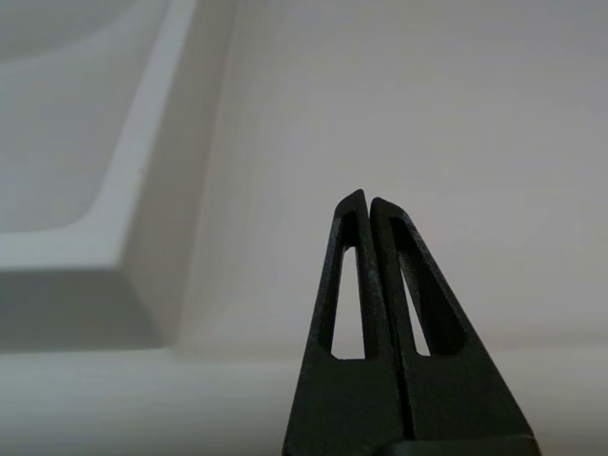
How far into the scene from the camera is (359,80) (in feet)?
1.079

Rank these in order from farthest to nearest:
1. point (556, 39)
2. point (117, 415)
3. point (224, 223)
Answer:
point (556, 39), point (224, 223), point (117, 415)

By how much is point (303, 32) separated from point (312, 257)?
21.6cm

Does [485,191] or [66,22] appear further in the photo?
[66,22]

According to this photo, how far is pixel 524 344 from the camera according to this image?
0.199 metres

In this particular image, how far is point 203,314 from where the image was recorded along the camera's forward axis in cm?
22.0

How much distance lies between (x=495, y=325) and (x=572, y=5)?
317 mm

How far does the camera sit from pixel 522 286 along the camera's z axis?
217 millimetres

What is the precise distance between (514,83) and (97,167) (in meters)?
0.284

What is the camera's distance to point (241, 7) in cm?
40.3

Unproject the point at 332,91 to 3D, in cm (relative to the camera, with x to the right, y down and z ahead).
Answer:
(2.0, -9.3, 32.2)

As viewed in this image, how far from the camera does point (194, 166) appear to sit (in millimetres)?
257

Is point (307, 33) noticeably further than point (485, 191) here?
Yes

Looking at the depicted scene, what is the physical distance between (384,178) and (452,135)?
0.057 meters

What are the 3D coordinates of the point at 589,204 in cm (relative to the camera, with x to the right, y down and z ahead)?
(15.5, -1.3, 24.6)

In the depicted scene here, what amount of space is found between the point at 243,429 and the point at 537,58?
31.6 centimetres

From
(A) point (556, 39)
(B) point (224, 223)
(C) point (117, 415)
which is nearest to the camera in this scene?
(C) point (117, 415)

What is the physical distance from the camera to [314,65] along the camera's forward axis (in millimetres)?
343

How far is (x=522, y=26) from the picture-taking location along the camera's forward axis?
0.360 m

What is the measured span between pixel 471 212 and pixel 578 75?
0.520 ft

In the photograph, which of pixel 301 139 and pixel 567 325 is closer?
pixel 567 325

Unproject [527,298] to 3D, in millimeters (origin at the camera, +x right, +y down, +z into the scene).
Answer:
(104, 33, 213)

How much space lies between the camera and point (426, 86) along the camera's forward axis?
320 mm
